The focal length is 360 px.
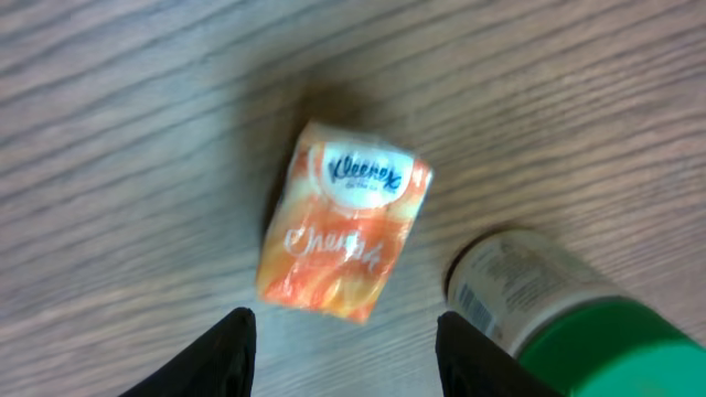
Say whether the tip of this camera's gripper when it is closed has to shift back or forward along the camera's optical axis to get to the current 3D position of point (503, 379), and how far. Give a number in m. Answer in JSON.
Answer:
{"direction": "back", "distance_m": 0.036}

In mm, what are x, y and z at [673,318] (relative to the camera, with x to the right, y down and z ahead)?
(217, 81, 238)

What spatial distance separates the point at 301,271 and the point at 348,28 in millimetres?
97

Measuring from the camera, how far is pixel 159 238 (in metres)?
0.159

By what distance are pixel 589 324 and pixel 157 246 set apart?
177mm

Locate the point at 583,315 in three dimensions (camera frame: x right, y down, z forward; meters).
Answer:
(0.086, 0.044, 0.131)

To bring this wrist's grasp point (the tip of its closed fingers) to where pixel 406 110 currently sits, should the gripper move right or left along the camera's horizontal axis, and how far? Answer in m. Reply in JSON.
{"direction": "right", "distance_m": 0.025}

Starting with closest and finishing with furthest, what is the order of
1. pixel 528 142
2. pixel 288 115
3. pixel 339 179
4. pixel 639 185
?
pixel 339 179 < pixel 288 115 < pixel 528 142 < pixel 639 185

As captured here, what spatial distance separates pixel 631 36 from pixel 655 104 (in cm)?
3.9

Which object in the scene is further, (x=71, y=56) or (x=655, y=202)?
(x=655, y=202)

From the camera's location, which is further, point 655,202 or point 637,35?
point 655,202

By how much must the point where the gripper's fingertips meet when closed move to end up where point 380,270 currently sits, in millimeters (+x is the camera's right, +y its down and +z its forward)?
(12, -5, 49)

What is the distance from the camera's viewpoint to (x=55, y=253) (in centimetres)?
15.3

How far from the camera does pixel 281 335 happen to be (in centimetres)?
19.0

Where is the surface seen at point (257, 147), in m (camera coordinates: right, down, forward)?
(-0.039, -0.021, 0.151)

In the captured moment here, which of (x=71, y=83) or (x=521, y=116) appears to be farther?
(x=521, y=116)

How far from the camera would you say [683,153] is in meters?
0.190

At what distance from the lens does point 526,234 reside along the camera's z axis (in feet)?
0.599

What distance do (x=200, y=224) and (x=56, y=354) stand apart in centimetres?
9.9

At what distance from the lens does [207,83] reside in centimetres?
13.9

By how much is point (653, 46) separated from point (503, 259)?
0.120 metres

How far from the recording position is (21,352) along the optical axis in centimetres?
16.8

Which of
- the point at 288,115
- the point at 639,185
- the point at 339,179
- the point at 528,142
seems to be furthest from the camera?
the point at 639,185

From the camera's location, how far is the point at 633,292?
8.78 inches

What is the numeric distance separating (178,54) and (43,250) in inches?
4.08

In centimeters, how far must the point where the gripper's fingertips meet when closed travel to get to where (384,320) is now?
11.0

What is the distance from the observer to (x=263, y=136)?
0.150m
